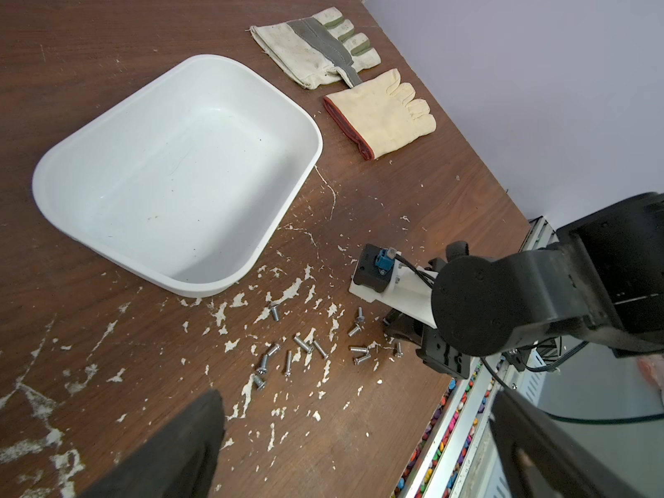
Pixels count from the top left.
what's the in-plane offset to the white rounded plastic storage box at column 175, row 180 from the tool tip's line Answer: left 19.2 centimetres and up 1.1 centimetres
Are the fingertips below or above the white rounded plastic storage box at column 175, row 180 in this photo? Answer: below
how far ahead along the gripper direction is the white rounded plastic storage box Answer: 23.3 centimetres
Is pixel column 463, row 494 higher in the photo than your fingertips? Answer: no
